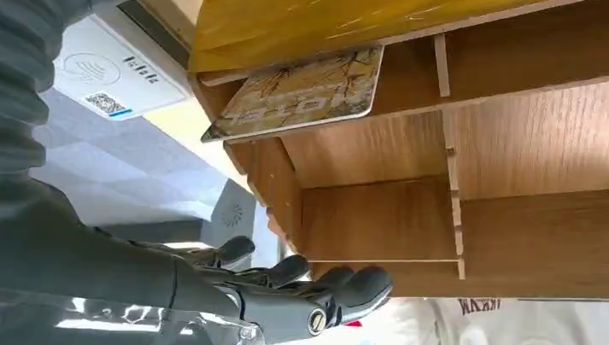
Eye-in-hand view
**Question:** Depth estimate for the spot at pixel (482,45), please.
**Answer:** Roughly 155 millimetres.

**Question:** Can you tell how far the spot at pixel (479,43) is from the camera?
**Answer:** It's about 155 millimetres away.

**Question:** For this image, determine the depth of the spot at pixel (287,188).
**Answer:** Around 246 millimetres.

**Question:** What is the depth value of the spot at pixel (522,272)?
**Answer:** About 227 millimetres.

